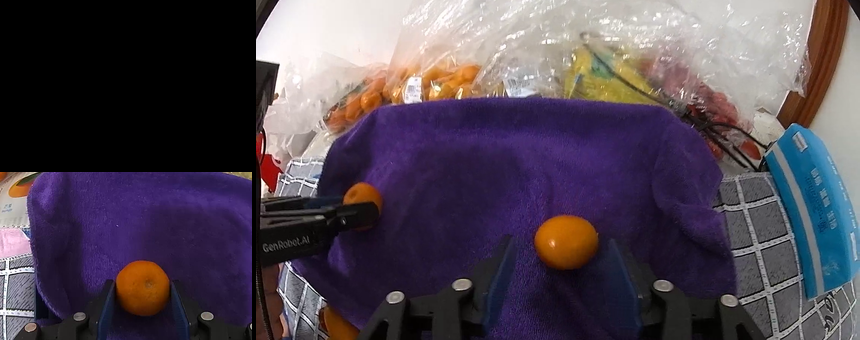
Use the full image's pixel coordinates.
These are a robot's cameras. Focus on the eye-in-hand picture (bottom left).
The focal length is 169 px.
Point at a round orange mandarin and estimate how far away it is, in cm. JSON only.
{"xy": [142, 288], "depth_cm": 10.5}
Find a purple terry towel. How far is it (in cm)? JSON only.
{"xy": [159, 216], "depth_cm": 17.3}
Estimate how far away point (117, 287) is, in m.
0.112
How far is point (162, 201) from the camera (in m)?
0.179
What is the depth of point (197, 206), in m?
0.187
